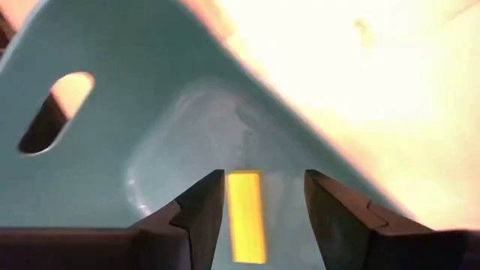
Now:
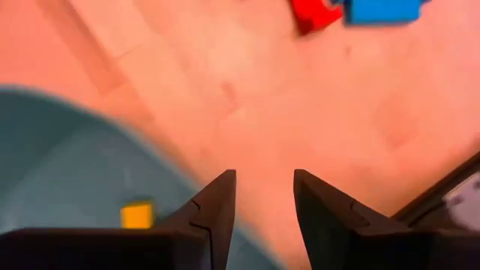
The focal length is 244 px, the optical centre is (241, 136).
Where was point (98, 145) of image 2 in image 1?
[207, 108]
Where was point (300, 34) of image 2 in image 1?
out of view
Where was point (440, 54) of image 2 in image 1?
out of view
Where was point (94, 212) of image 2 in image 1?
hidden
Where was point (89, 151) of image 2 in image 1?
[199, 114]
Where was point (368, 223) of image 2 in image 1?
on the gripper
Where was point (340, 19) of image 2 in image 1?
out of view
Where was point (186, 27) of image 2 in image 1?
out of view
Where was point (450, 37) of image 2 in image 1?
out of view
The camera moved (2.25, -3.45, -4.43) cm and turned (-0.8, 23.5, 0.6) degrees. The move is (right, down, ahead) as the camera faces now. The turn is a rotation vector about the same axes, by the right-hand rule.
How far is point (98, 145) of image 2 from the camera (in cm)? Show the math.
Match in image 1: (207, 108)
Lens distortion: small
Corrected for the turn = (207, 108) rotated by (0.8, -23.5, -0.6) degrees = (91, 101)
Shift in y = 101 - 145 = -44 px
Pixels from centre = 101 - 136 = -35 px
Depth = (focal length * move down - pixels from centre * move ahead) / shift = (244 * (-3.45) - (-35) * (-4.43)) / (-44) = (-841.8 - 155.05) / (-44) = -996.85 / (-44) = 22.7 cm
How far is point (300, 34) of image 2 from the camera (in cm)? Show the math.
Match in image 1: out of view, so can't triangulate
Depth by eye ≈ 24.2 cm
